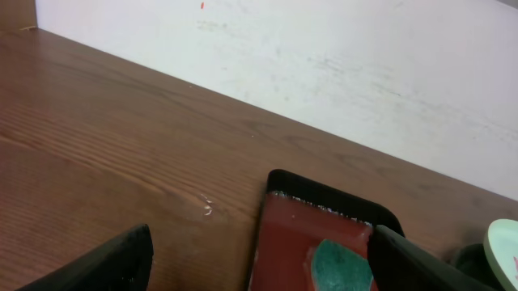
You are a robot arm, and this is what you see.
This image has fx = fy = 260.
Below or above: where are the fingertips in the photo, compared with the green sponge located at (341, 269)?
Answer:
above
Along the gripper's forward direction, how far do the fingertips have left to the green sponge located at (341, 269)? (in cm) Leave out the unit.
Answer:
11.4
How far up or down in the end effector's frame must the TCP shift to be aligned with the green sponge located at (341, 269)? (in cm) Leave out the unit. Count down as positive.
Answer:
15.9
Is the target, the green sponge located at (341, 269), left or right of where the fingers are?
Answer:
right
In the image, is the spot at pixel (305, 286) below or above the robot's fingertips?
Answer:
below
